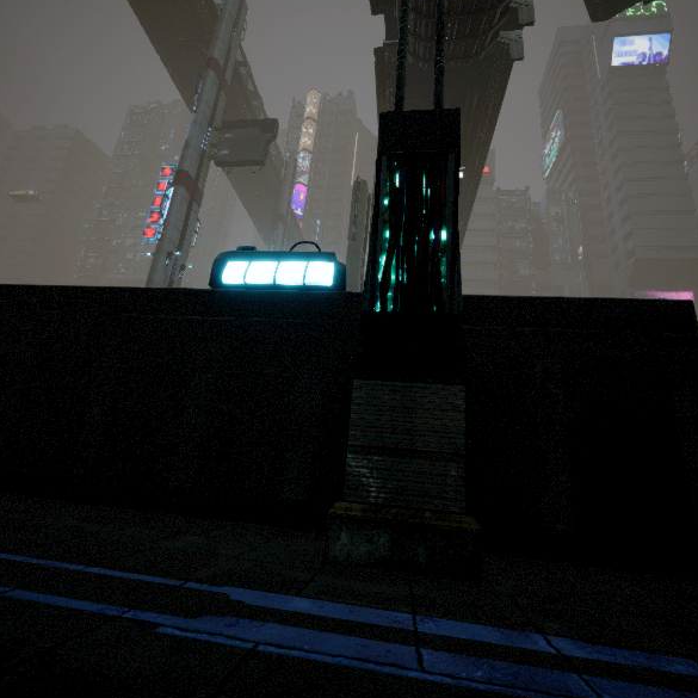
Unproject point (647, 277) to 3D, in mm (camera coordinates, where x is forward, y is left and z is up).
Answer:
(56030, -42874, 10314)

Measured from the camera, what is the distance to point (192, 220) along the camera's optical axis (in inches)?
894

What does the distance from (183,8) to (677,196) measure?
67552 millimetres

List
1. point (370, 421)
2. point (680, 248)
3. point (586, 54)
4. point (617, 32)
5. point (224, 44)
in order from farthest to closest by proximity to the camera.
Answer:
1. point (586, 54)
2. point (617, 32)
3. point (680, 248)
4. point (224, 44)
5. point (370, 421)

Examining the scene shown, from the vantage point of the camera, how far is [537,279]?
2394 inches

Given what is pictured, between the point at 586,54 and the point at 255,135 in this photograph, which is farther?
the point at 586,54

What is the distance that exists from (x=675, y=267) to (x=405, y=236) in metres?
69.9

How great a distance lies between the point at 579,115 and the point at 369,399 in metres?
92.6

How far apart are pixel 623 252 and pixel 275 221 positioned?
173 ft

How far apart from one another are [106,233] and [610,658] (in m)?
89.3

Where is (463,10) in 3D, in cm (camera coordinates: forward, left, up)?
(1151, -339, 1008)

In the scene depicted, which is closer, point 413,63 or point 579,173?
point 413,63

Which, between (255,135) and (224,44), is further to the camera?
(224,44)

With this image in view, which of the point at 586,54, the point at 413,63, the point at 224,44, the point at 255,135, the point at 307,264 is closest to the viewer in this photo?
the point at 307,264

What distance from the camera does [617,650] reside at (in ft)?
3.90

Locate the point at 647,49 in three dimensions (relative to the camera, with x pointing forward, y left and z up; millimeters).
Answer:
(64630, -49229, 49539)

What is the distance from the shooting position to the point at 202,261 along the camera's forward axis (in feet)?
243

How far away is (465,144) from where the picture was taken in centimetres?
1995

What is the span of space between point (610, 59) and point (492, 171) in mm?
27562

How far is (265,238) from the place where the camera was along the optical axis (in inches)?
2001

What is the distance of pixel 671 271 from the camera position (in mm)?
55315

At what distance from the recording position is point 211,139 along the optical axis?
2459 centimetres

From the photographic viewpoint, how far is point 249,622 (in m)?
1.11
